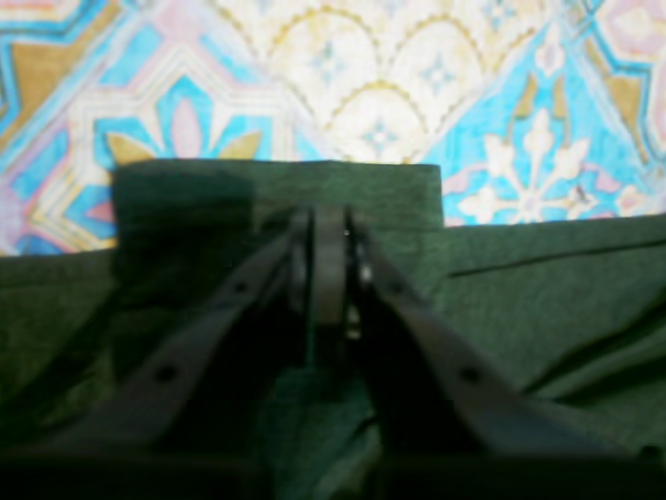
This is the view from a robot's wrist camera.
Input: What's the distance from my viewpoint to the T-shirt at (569, 313)? A rough figure will do.
Output: 14 cm
Input: Find the distance between the surface at (549, 76) and the camera. A rough figure will do.
Output: 14 cm
Input: Who's closer to the camera, the surface at (481, 255) or the surface at (131, 93)?
Output: the surface at (131, 93)
Input: How much distance separates the camera from the surface at (245, 182)? A rough figure will do.
Output: 11 cm
